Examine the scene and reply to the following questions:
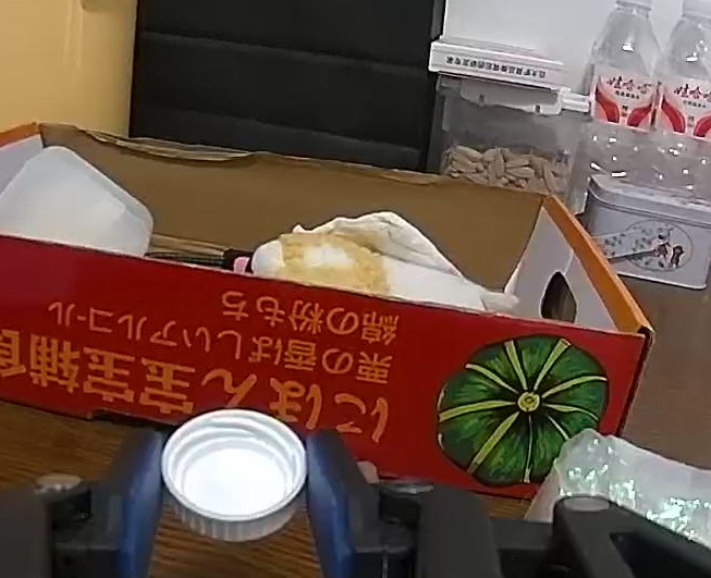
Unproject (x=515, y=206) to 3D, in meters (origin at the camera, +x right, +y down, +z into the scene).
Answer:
(0.097, -0.049, 0.478)

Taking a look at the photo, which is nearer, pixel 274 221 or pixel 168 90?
pixel 274 221

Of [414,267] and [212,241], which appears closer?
[414,267]

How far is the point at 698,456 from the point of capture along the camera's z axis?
34.3cm

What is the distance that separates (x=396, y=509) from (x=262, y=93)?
22.53 inches

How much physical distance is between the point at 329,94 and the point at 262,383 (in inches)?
15.64

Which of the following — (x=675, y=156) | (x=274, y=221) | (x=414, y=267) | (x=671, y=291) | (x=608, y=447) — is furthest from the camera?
(x=675, y=156)

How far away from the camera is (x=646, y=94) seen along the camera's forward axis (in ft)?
2.119

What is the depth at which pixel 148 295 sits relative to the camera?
0.268 metres

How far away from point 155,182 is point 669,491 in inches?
14.94

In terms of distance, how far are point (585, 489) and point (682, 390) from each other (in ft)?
0.774

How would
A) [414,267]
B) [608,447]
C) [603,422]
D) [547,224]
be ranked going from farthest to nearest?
[547,224] > [414,267] > [603,422] > [608,447]

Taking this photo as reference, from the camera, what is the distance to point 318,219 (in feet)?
1.609

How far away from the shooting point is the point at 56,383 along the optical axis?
286mm

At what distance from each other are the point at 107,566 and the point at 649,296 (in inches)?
20.93

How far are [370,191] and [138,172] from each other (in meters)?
0.145

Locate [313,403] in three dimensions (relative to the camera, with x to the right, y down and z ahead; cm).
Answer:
(-1.4, 4.0, 27.9)

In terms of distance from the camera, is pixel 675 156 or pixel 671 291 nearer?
pixel 671 291

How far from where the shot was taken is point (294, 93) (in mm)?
635

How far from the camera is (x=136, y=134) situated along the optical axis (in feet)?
2.188

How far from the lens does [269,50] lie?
0.630 metres

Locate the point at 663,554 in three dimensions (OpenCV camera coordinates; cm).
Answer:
(3.5, 3.0, 8.3)

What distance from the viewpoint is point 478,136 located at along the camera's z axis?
24.05 inches
